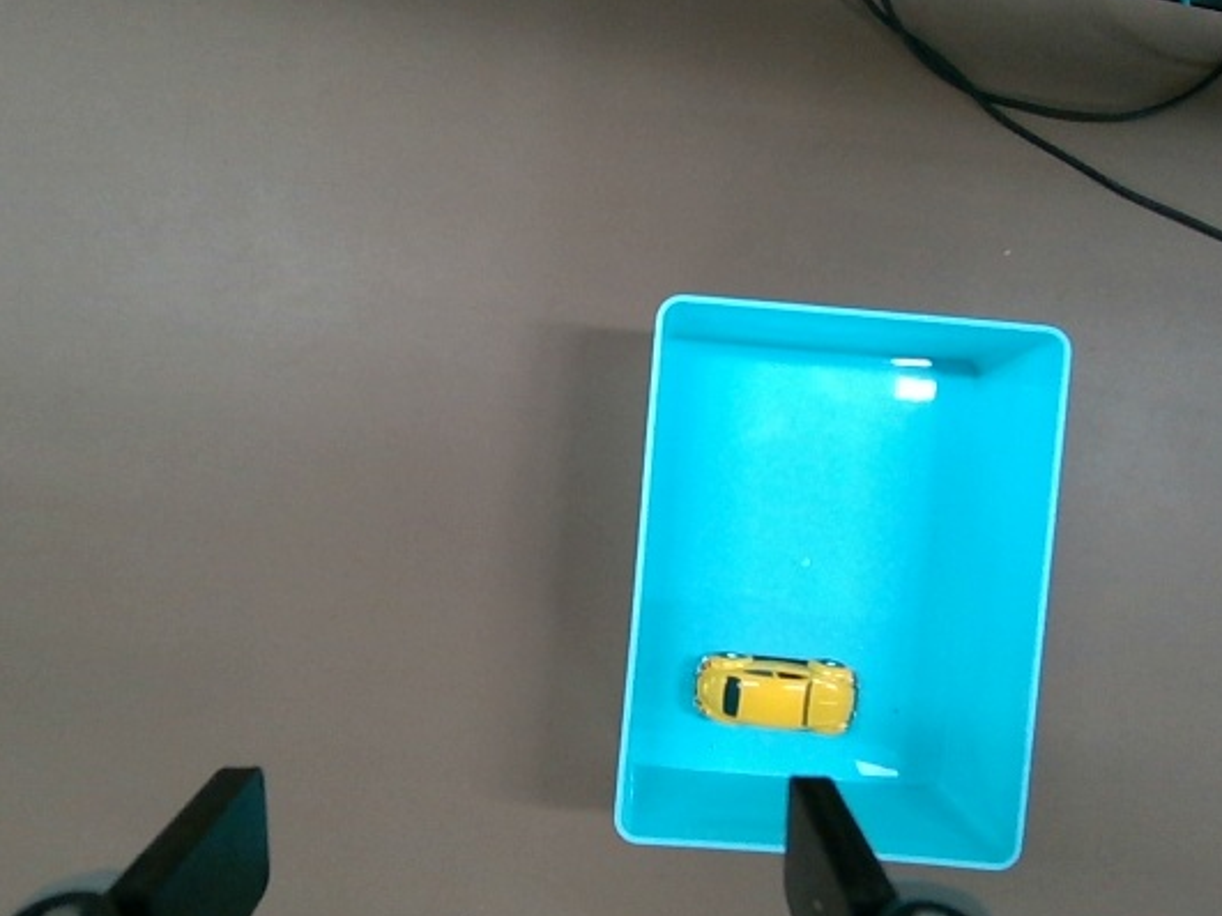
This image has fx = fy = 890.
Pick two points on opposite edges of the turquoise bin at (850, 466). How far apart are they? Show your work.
Actual span ≈ 25.1 cm
Edge pixels: (637, 567), (1045, 601)
Apparent span = √((1045 − 637)² + (601 − 567)²) = 409 px
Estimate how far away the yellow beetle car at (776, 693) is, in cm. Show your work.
Actual span ≈ 10.5 cm
Edge pixels: (695, 687), (854, 699)
Apparent span = √((854 − 695)² + (699 − 687)²) = 159 px
Distance = focal length × actual span / apparent span = 890 × 10.5 / 159 = 58.8 cm
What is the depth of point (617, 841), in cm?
62.3
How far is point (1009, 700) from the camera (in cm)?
51.2
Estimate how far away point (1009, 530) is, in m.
0.52
